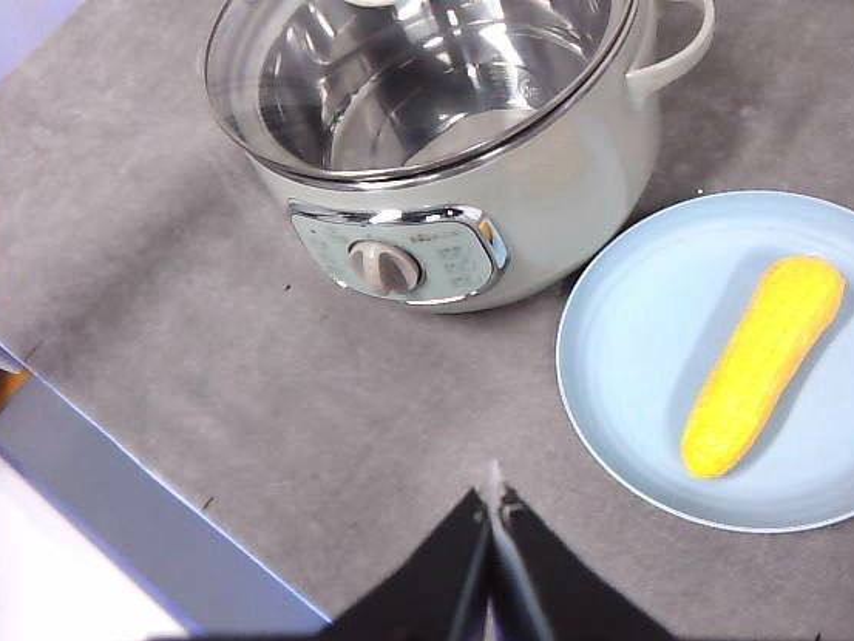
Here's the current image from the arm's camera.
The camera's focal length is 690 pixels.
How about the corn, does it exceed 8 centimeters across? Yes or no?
no
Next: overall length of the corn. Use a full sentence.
In real life, the corn is about 13.2 centimeters long.
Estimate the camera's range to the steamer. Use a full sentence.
The steamer appears at a camera distance of 32.7 centimeters.
